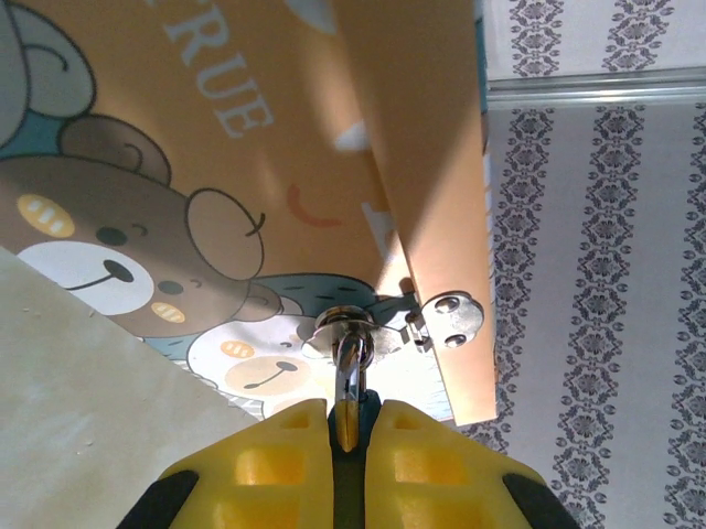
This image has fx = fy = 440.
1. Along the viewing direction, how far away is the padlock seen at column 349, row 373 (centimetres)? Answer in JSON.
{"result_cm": 8.2}
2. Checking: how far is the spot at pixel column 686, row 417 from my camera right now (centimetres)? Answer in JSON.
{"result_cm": 57.3}
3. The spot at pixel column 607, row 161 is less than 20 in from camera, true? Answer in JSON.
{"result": false}
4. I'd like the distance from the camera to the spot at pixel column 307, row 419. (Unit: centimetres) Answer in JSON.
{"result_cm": 8.3}
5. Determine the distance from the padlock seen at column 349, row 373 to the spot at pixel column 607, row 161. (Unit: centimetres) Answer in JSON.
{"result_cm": 76.8}
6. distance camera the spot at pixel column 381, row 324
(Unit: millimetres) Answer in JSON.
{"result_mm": 95}
